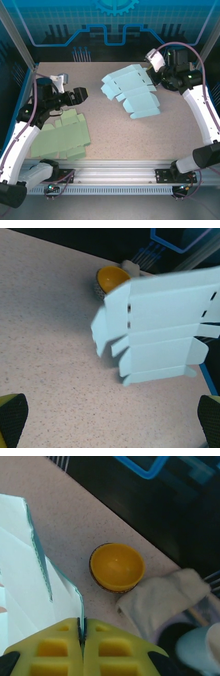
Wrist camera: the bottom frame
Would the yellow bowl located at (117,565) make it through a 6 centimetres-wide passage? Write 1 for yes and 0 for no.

0

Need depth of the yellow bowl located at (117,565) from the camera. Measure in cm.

The camera is 45.5 centimetres from the yellow bowl located at (117,565).

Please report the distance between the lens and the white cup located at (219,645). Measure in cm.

35.6 centimetres.

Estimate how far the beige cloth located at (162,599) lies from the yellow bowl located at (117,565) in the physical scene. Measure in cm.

Roughly 12.6 centimetres.

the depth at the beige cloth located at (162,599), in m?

Approximately 0.448 metres.

